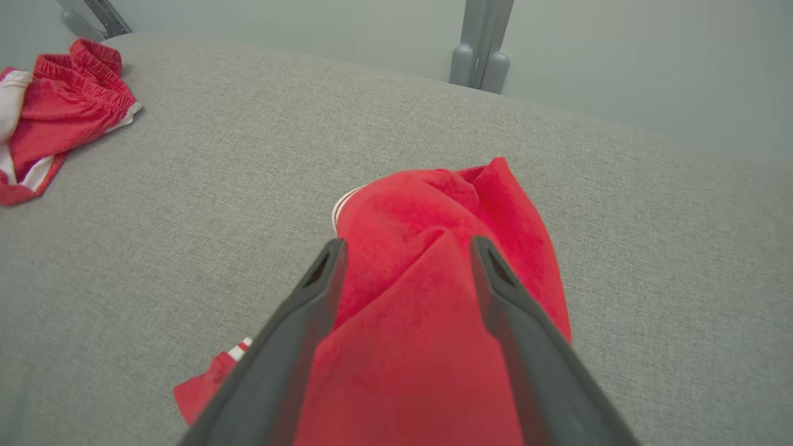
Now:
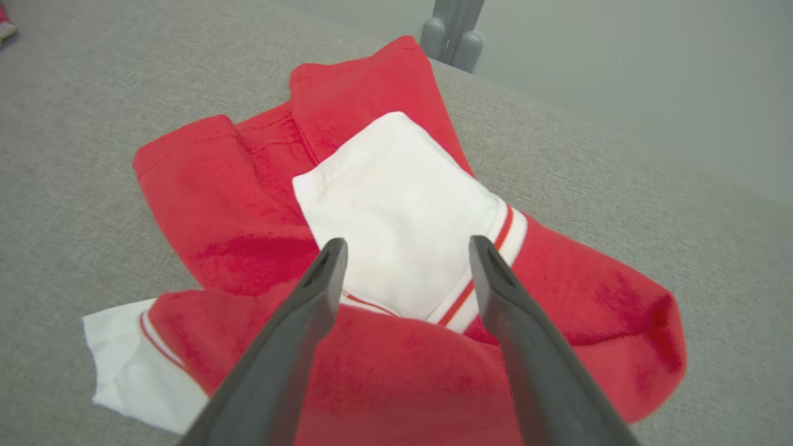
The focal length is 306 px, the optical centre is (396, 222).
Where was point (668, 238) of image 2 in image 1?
[699, 225]
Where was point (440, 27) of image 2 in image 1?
[468, 52]
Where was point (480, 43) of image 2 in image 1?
[507, 61]
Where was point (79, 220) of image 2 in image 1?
[209, 244]
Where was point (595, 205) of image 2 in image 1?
[623, 201]
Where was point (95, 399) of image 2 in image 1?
hidden
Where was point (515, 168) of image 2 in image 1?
[545, 175]
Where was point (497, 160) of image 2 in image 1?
[528, 169]
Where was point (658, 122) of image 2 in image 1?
[699, 113]
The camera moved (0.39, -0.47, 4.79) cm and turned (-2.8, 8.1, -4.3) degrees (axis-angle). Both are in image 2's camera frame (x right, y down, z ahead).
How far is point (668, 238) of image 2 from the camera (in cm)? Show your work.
Same point in image 1: (699, 225)
Lens distortion: too large to triangulate
Depth ≈ 23.5 cm
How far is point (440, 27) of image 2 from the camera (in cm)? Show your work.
Same point in image 1: (468, 52)
Lens distortion: small
Without the rotation = (468, 52) rotated by (2.8, -8.1, 4.3) degrees = (438, 41)
Disparity in y = 41 - 27 = 14 px
Pixels from centre = 41 - 222 = -181 px
Depth = (focal length · move down - pixels from centre · move ahead) / disparity = (306 · (-0.47) - (-181) · 4.79) / 14 = (-143.82 - (-866.99)) / 14 = 723.17 / 14 = 51.7 cm
